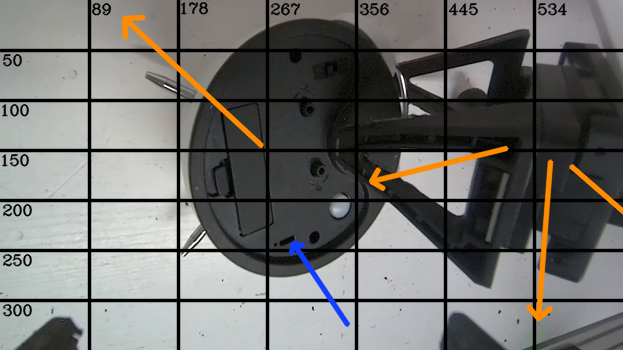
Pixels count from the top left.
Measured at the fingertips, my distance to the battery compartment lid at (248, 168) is 78 mm.
